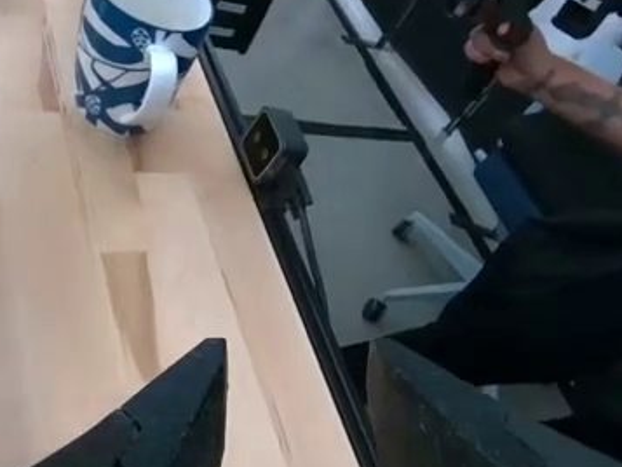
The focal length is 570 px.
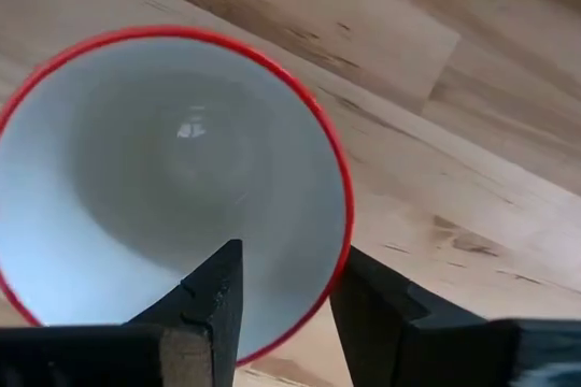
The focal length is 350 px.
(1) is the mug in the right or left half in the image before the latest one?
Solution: Left
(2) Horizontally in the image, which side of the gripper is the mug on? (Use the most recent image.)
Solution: Left
